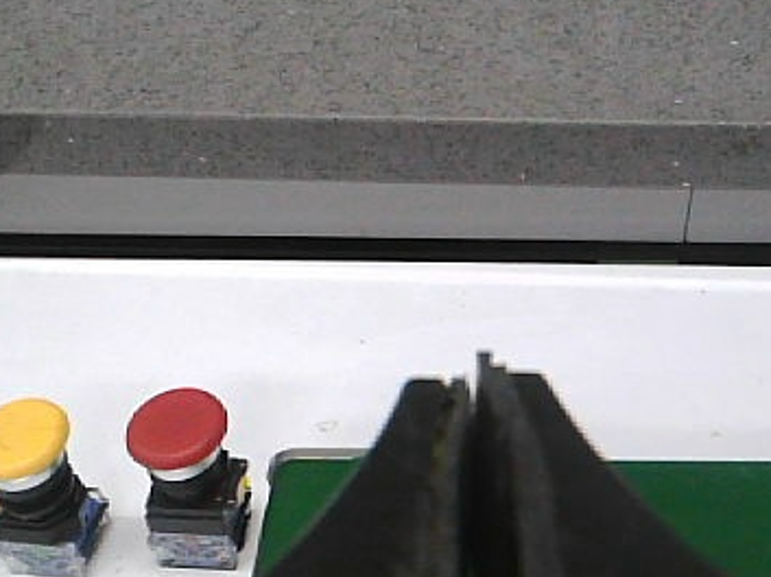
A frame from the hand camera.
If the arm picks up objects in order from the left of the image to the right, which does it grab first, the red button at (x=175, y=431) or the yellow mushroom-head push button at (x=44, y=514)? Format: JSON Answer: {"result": "the yellow mushroom-head push button"}
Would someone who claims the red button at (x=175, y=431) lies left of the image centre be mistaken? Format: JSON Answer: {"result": "no"}
